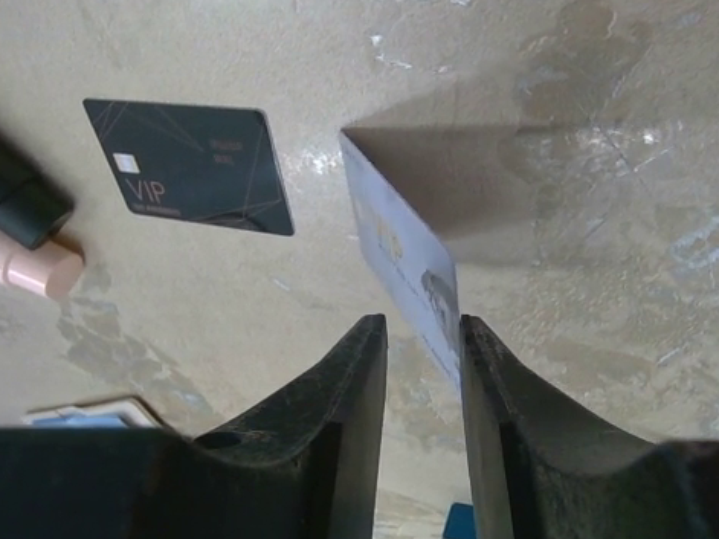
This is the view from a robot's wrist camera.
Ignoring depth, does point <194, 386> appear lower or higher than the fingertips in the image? Lower.
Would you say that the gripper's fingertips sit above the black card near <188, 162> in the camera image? No.
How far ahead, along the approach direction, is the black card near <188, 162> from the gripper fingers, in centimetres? ~9.6 cm.
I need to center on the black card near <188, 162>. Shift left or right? Left.
